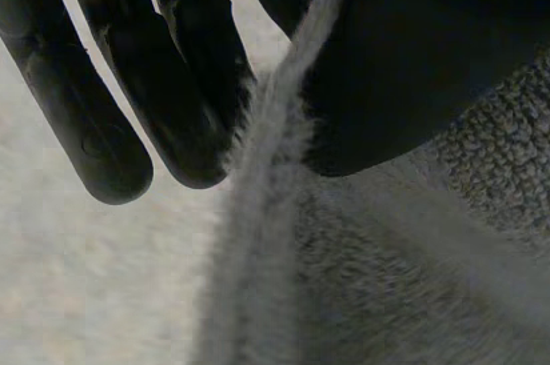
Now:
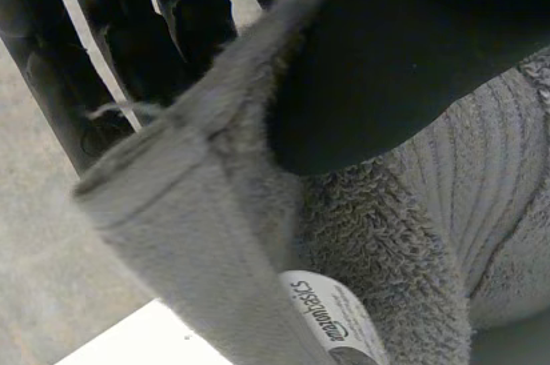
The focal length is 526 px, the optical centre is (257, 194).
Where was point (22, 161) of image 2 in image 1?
out of view
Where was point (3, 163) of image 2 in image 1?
out of view
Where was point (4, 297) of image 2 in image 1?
out of view
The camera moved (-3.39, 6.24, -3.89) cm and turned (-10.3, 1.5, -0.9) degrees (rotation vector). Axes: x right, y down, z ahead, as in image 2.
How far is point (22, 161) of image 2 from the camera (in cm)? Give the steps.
Same point in image 1: out of view, so can't triangulate
Depth ≈ 59.3 cm
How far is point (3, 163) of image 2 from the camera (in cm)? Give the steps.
Same point in image 1: out of view, so can't triangulate
Depth ≈ 58.9 cm
